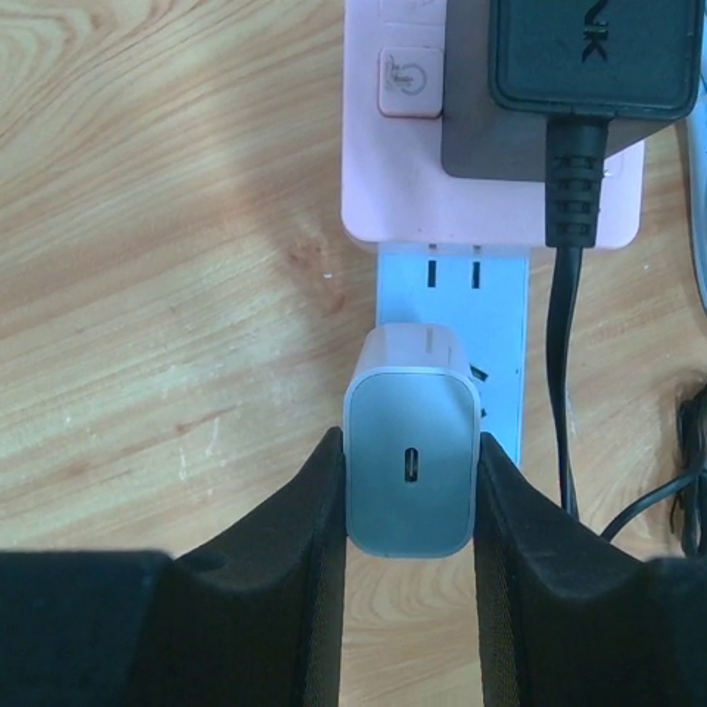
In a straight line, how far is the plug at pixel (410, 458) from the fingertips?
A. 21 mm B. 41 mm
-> A
